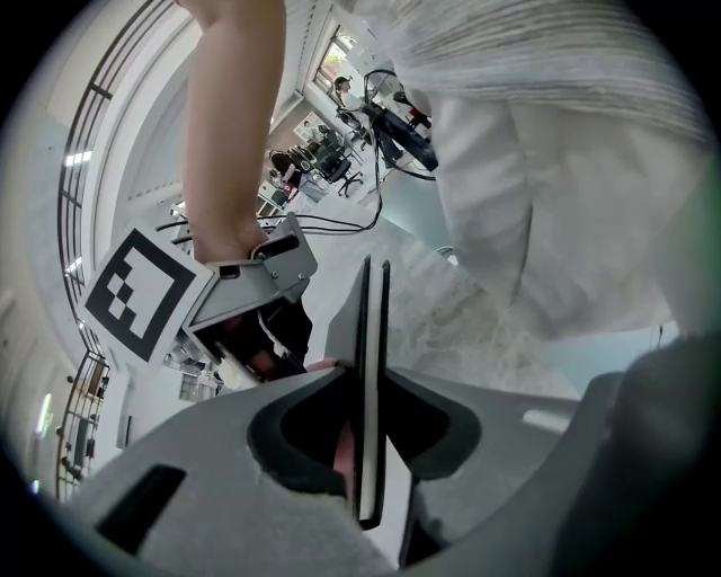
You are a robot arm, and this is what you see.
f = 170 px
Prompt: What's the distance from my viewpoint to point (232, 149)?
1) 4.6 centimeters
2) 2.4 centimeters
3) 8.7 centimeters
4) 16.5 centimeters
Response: 3

